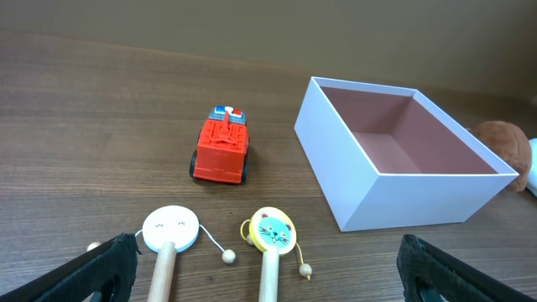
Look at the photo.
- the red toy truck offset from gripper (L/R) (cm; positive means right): -5.1
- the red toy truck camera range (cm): 28.1
